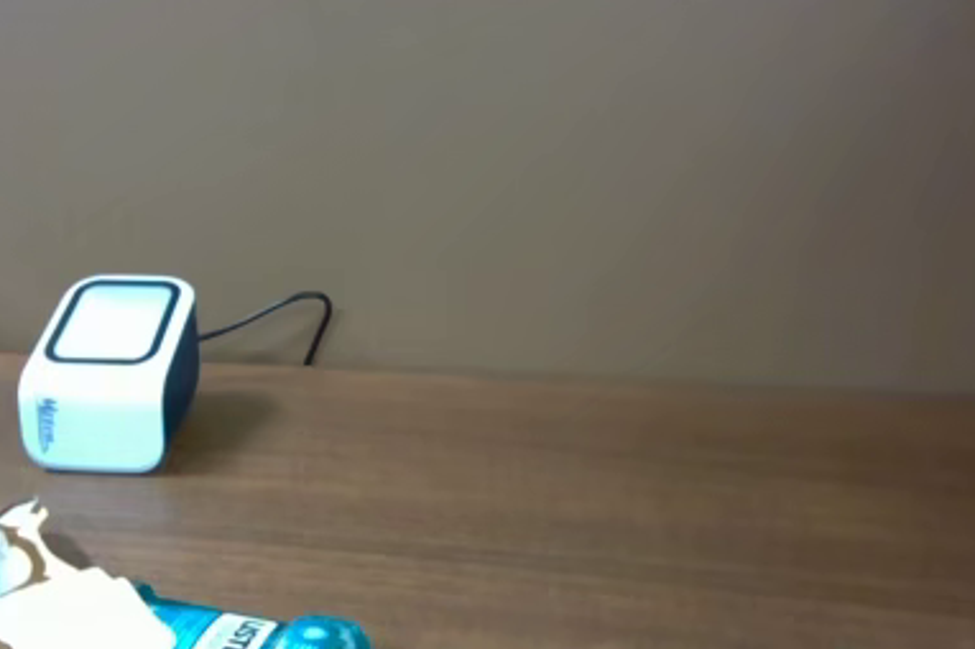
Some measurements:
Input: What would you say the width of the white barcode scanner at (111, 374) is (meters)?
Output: approximately 0.104 meters
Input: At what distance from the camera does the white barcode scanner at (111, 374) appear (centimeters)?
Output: approximately 48.4 centimeters
